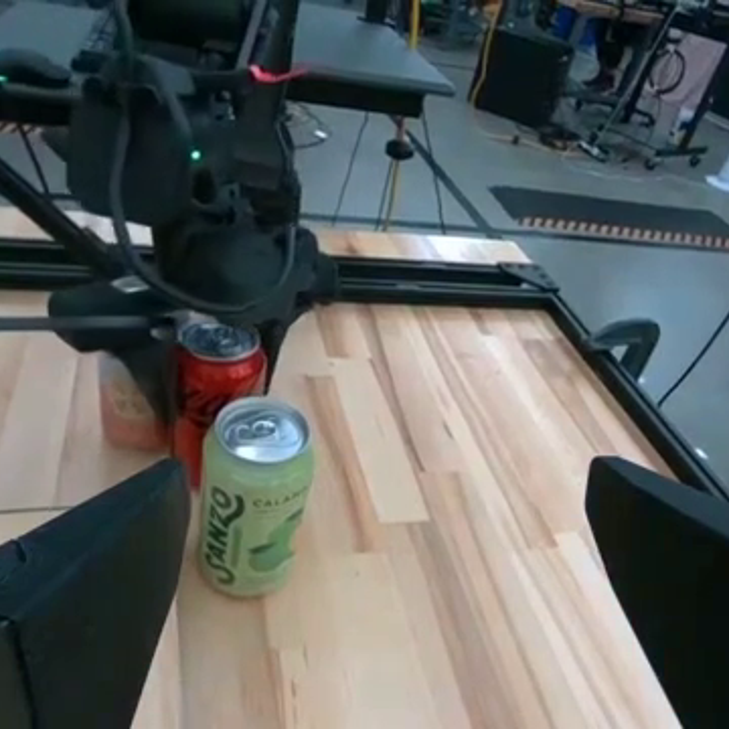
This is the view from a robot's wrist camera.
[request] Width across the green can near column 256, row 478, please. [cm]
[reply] 6.0 cm.
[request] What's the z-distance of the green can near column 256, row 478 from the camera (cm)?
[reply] 35.8 cm.
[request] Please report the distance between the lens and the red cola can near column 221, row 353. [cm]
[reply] 42.7 cm.
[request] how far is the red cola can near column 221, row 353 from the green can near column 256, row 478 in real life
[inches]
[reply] 4.0 in.
